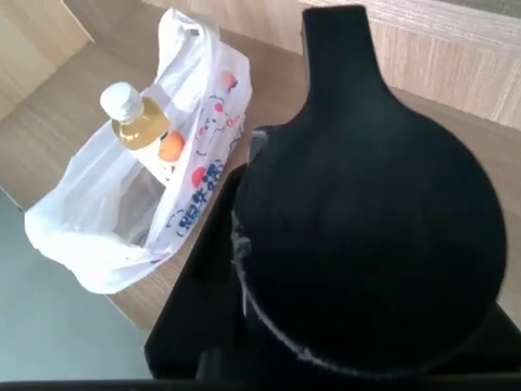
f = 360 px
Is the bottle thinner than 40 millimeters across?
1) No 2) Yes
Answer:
1)
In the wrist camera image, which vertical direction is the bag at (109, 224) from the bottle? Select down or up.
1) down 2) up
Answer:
1)
